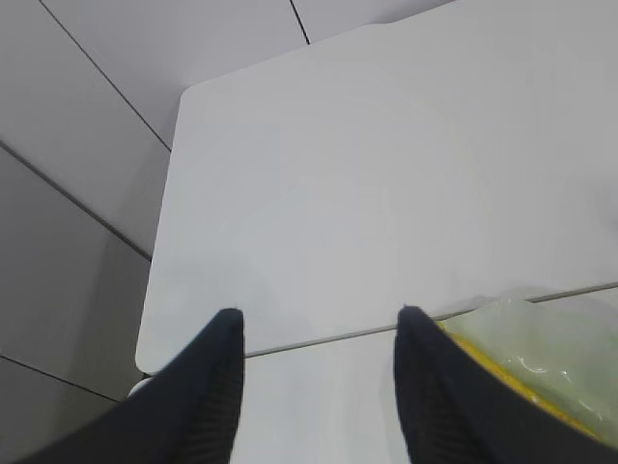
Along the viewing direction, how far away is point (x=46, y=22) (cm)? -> Approx. 86.7 cm
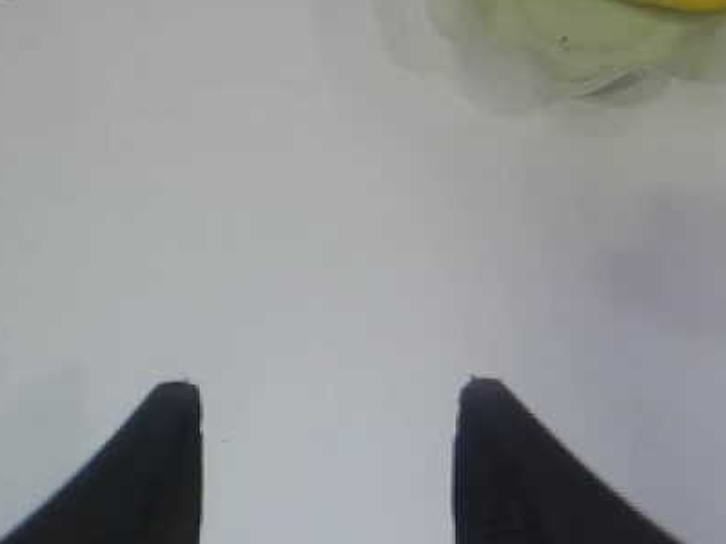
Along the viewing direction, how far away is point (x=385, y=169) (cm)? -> Approx. 51.8 cm
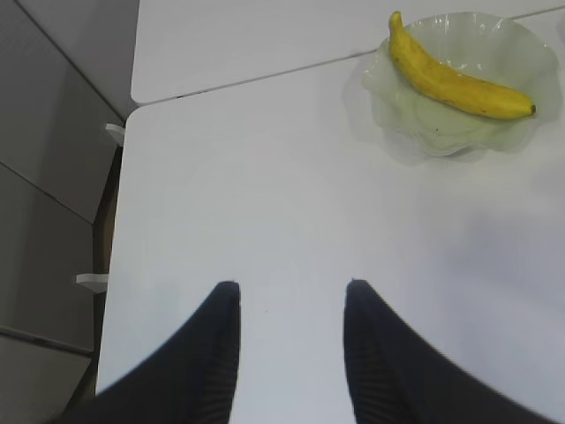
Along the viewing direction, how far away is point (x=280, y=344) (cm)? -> Approx. 46.3 cm
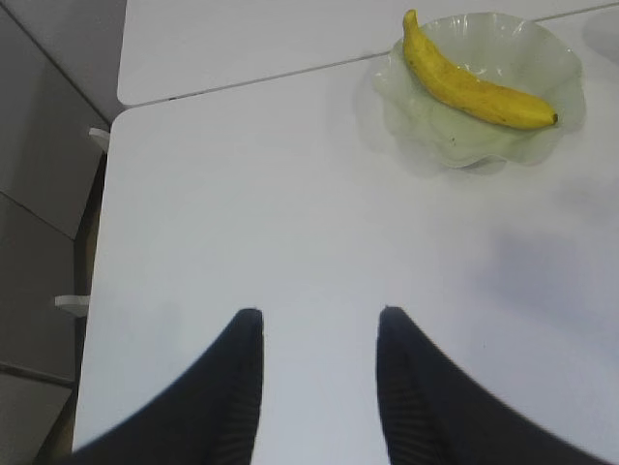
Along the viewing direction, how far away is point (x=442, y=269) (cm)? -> Approx. 48.0 cm
